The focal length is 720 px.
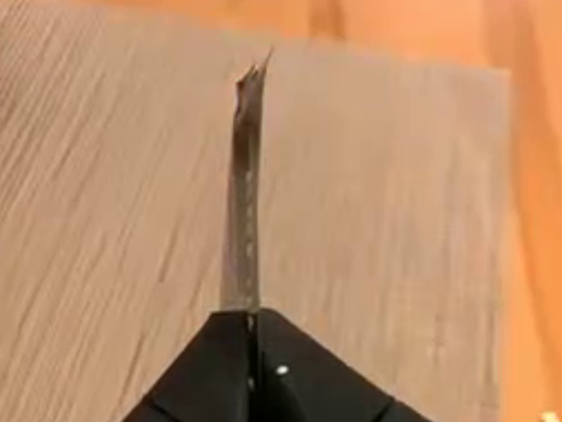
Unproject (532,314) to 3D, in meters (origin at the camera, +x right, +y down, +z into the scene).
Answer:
(0.099, 0.042, 0.311)

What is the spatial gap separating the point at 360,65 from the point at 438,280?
0.125 meters

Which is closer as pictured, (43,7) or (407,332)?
(407,332)

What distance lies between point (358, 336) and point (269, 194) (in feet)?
0.246

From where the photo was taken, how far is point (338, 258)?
31.2 cm

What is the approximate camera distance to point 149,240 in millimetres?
303

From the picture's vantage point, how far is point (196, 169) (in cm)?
32.8

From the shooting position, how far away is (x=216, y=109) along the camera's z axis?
350mm

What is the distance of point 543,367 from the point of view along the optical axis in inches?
11.71

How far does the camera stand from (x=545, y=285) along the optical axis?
1.049ft

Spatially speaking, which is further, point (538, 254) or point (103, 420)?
point (538, 254)

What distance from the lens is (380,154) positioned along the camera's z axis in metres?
0.348

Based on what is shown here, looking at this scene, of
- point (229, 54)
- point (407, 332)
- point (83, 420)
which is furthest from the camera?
point (229, 54)

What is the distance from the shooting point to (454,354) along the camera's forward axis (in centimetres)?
29.4

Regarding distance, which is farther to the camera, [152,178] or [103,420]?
[152,178]

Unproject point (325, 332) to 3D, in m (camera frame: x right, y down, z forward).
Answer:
(0.016, 0.048, 0.291)

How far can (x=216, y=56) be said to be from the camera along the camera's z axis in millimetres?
371

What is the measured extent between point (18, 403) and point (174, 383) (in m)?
0.203

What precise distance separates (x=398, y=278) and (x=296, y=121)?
3.65 inches

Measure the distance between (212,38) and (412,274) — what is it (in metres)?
0.161

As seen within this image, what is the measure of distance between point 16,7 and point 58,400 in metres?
0.224

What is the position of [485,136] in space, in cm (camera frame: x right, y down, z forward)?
(9.5, -3.5, 36.4)

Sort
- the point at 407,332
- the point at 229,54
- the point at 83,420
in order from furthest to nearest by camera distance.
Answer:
the point at 229,54 > the point at 407,332 > the point at 83,420
